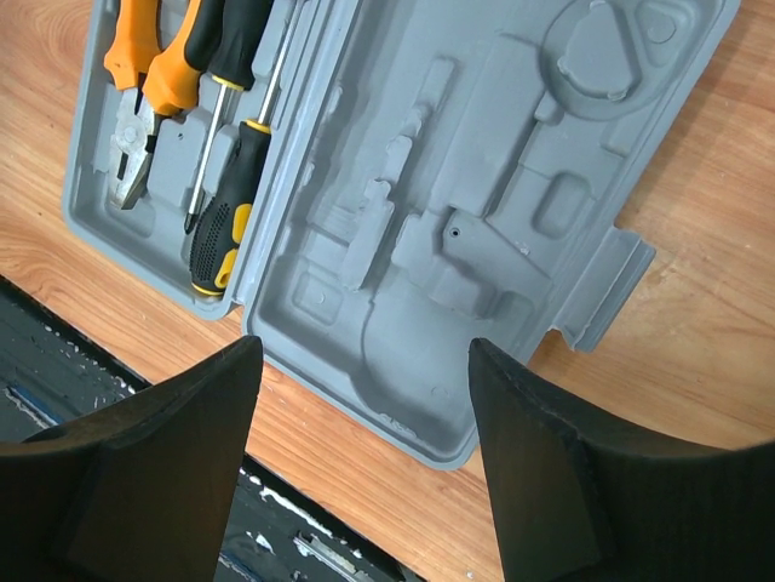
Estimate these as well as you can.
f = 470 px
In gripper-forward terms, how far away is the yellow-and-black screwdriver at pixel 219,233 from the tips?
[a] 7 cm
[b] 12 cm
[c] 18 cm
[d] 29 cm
[a] 7 cm
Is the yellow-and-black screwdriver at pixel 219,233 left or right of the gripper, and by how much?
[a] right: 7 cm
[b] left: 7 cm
[b] left: 7 cm
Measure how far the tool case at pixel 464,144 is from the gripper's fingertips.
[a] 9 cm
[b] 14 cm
[a] 9 cm
